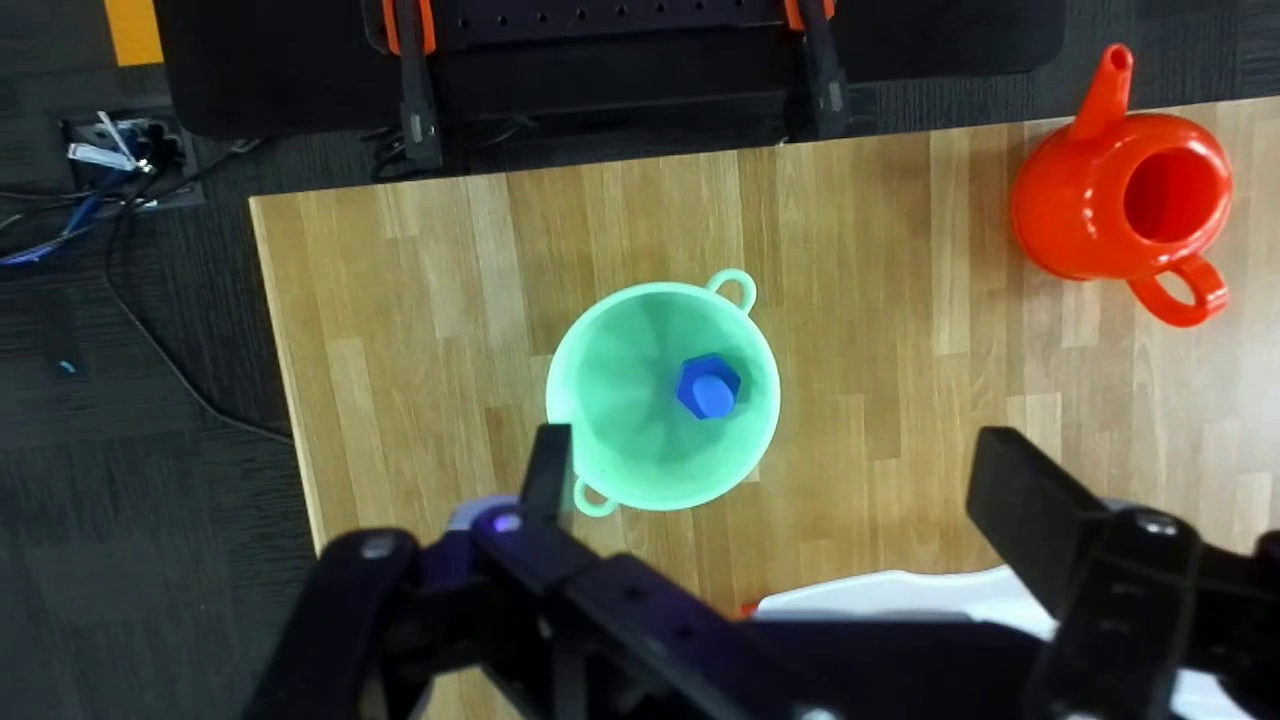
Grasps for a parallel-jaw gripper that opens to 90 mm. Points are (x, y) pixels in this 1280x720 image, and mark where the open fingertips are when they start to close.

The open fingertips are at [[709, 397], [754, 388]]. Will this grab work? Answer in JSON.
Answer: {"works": false, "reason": "too_narrow"}

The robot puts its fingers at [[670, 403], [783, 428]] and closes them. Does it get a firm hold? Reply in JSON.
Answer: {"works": true}

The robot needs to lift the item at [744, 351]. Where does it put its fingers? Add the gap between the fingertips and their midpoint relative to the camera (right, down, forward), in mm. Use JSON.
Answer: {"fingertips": [[671, 397], [792, 389]], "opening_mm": 85, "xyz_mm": [65, 21, 518]}

